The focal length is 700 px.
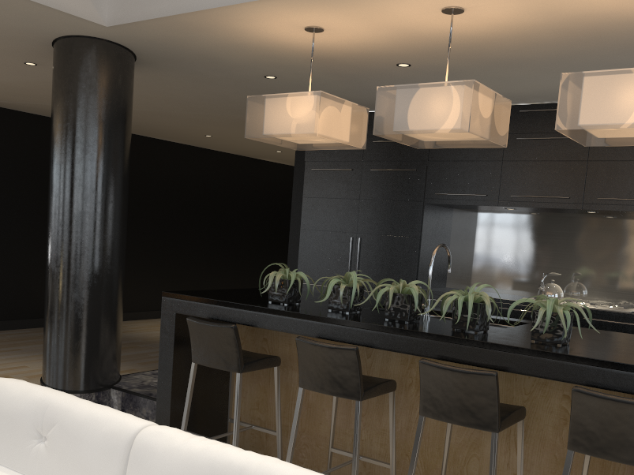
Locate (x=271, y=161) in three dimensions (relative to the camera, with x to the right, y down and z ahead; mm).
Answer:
(-838, -1375, 12852)

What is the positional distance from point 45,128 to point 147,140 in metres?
1.72

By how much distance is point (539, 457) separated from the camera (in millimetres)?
3524

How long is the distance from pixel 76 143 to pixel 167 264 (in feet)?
19.8

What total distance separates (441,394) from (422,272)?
12.2 ft

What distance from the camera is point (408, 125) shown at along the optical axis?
371 centimetres

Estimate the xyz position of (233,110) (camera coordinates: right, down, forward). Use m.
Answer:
(-0.90, -1.35, 7.62)

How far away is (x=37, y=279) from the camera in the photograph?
29.3ft

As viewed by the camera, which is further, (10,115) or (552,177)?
(10,115)

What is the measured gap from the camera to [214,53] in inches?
204

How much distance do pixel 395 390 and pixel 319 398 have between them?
54 centimetres

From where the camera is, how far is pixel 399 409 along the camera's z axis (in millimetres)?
3980

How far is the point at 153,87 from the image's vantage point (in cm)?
659

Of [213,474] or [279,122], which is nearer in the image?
[213,474]

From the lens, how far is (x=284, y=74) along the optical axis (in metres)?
5.71

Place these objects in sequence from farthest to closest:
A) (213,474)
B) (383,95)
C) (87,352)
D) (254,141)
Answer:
(254,141), (87,352), (383,95), (213,474)

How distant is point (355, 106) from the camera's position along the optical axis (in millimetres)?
4349

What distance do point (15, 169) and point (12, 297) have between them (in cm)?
160

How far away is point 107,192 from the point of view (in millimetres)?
5056

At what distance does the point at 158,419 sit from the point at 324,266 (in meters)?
3.35

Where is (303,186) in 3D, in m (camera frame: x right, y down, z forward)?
(-0.15, -0.54, 7.54)

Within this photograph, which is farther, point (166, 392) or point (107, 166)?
point (107, 166)

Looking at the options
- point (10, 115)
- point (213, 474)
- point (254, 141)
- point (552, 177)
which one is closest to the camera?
point (213, 474)
